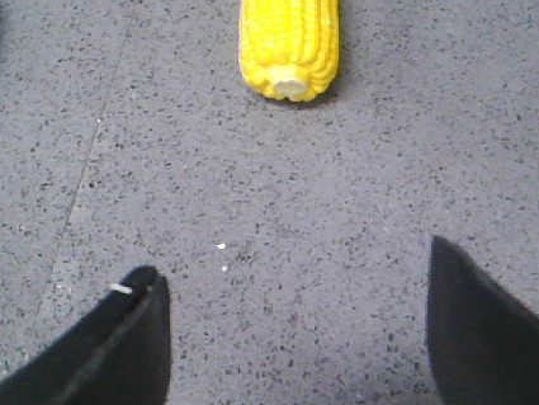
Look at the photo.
**how to center the jaws on the cob at (289, 4)? left or right, up or down, how much
(Unit: millimetres)**
left by 5 millimeters, up by 24 millimeters

**How far forward until the jaws are level with the cob at (289, 4)? (Unit: millimetres)**
214 millimeters

